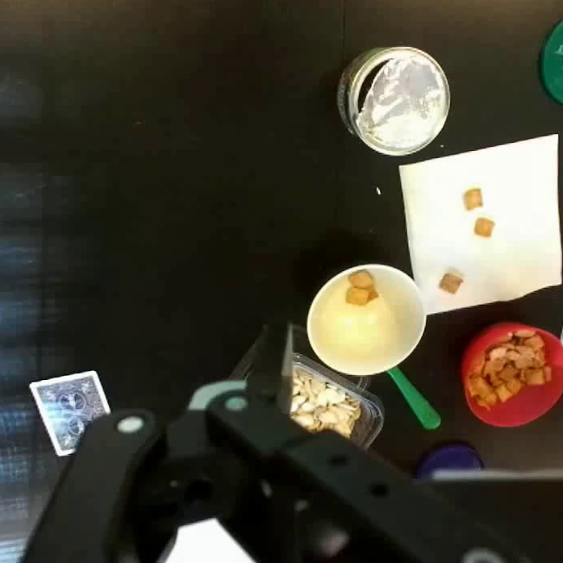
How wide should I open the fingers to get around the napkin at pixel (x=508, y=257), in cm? Around 16.4 cm
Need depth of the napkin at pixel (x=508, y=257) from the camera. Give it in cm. Around 63.1 cm
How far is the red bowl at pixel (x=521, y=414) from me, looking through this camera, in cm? Around 67.2 cm
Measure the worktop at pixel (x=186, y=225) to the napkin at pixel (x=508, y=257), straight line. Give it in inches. Around 13.1 in
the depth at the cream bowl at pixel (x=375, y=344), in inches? Around 23.9 in
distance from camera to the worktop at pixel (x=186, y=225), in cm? Around 56.1 cm
